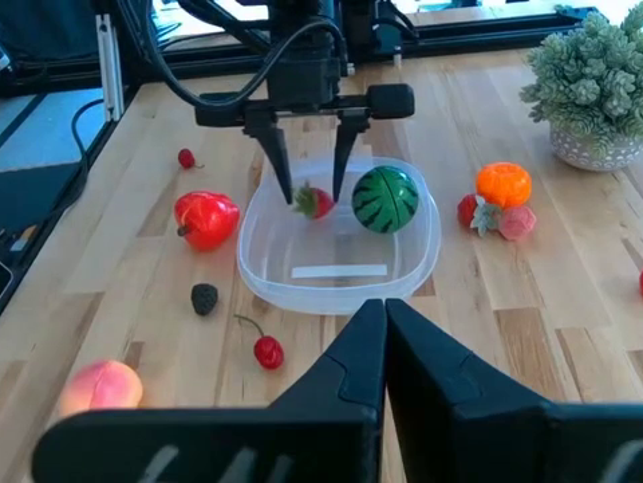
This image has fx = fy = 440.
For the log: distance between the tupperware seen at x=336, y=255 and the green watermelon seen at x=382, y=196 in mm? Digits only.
79

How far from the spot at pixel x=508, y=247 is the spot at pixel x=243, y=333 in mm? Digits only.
256

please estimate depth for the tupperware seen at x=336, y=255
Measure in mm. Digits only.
422

